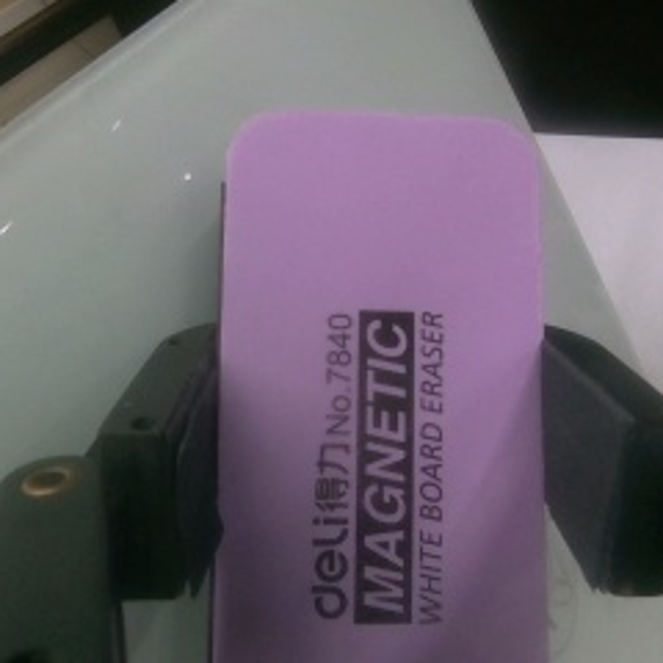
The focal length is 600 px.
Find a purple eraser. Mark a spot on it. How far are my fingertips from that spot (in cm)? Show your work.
Where the fingertips would meet: pixel (366, 371), depth ≈ 11.4 cm
Purple eraser: pixel (382, 559), depth ≈ 7.7 cm
Forward = object depth − fingertip depth = 7.7 − 11.4 = -3.7 cm
Right of the fingertips ≈ -0.1 cm
Down from the fingertips ≈ 2.2 cm
Distance = √(forward² + right² + down²) = √((-3.7)² + (-0.1)² + 2.2²) = 4.3 cm
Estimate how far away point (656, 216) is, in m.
0.426
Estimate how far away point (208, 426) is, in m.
0.075
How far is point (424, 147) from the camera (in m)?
0.083
